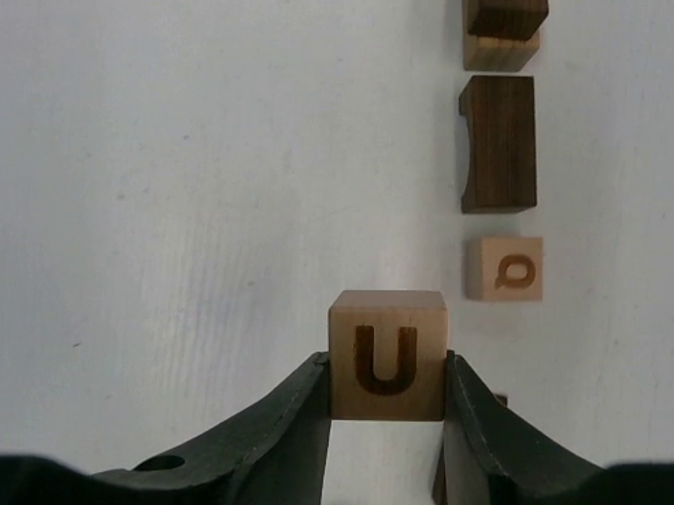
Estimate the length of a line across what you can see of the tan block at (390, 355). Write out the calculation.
True span ≈ 2.9 cm
Opposite edges: (330, 355), (445, 355)
Apparent span = 445 − 330 = 115 px
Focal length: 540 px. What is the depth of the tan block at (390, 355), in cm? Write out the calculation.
Distance = focal length × true span ÷ apparent span = 540 × 2.9 ÷ 115 = 13.6 cm
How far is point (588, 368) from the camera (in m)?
0.286
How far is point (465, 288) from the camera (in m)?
0.275
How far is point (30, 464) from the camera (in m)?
0.036
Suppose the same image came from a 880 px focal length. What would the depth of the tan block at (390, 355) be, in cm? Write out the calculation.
Distance = focal length × true span ÷ apparent span = 880 × 2.9 ÷ 115 = 22.2 cm
